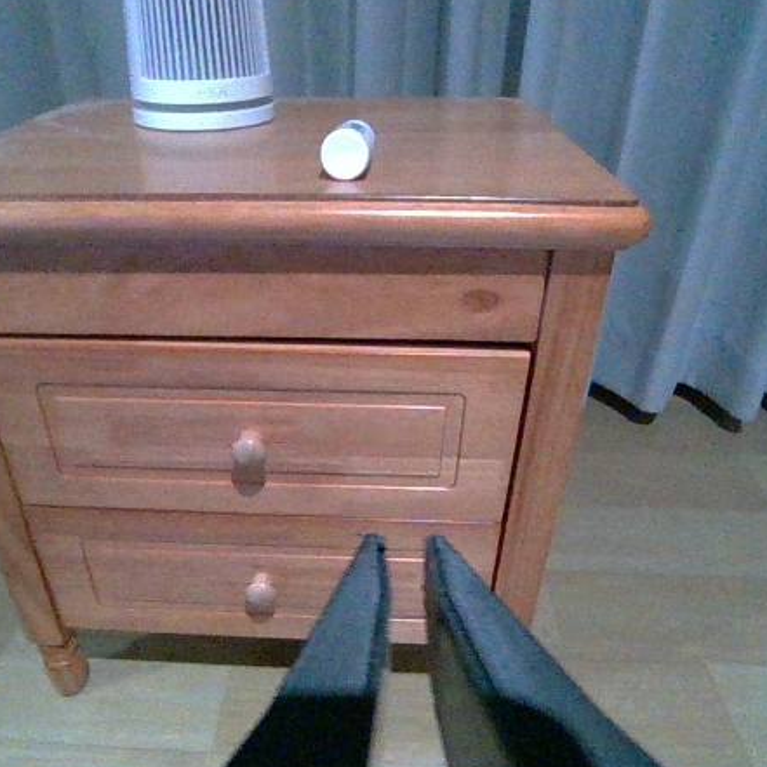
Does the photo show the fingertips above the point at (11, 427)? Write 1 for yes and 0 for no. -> 0
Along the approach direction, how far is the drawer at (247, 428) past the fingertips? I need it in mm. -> 336
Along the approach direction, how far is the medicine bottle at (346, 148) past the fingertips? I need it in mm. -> 361
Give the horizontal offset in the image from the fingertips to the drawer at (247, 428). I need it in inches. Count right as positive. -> -3.0
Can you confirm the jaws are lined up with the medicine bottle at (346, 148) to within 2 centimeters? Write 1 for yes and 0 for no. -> 1
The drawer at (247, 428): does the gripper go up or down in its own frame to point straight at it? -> down
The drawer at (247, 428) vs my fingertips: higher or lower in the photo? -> higher
